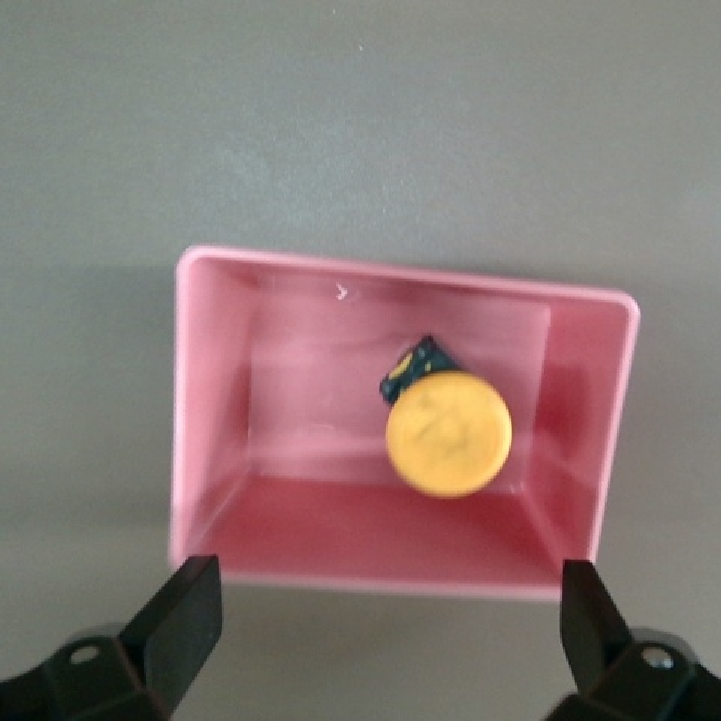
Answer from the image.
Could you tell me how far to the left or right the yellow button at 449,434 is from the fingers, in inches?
0.6 inches right
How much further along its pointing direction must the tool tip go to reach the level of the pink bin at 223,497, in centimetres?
6.4 centimetres
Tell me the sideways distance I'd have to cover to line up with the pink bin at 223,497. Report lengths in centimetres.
7.1 centimetres left
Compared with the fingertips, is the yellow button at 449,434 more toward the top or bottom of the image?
top
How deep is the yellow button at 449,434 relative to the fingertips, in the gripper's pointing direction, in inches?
0.5 inches
